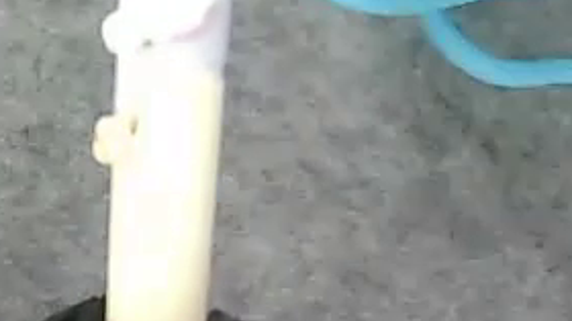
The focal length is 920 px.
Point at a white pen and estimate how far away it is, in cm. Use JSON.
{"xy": [176, 5], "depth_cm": 10.8}
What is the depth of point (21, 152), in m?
0.213
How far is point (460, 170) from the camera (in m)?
0.218
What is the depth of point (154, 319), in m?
0.121
